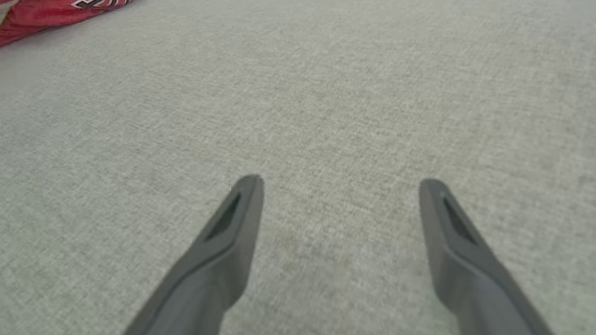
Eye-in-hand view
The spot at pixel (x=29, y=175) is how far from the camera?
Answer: That's 191 mm.
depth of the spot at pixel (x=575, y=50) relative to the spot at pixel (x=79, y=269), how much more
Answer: It's 26 mm deeper.
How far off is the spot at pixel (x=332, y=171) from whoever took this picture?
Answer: Roughly 140 mm.
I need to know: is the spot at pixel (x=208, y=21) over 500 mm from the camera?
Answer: no
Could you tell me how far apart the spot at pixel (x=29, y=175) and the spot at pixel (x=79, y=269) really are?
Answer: Close to 78 mm.
